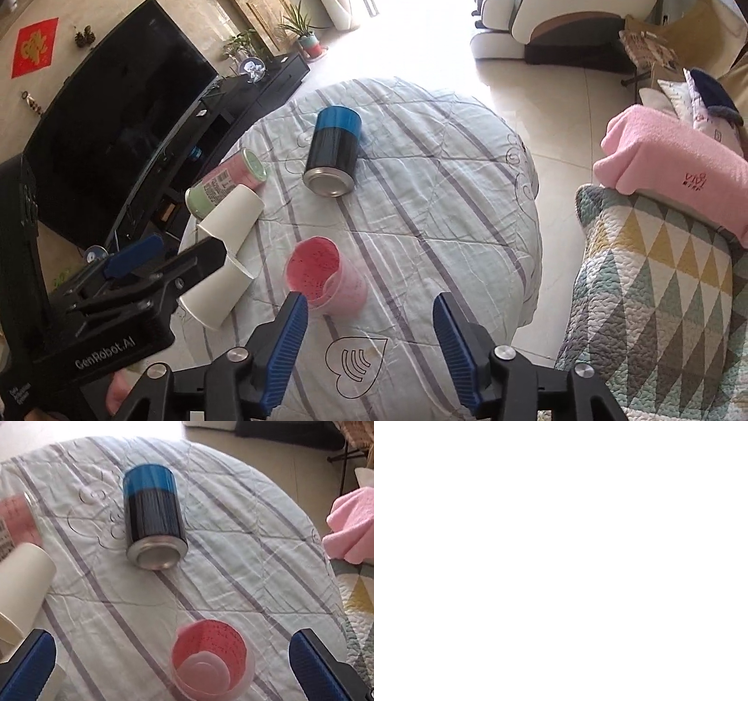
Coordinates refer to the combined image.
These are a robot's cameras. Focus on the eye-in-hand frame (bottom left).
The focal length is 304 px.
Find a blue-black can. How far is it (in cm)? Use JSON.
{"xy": [155, 519], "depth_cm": 30.2}
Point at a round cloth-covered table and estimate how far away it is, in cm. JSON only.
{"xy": [266, 538], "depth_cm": 37.0}
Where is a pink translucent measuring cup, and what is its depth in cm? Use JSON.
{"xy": [210, 663], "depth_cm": 27.2}
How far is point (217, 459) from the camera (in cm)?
45.4
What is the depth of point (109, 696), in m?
0.25
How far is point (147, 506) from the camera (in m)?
0.31
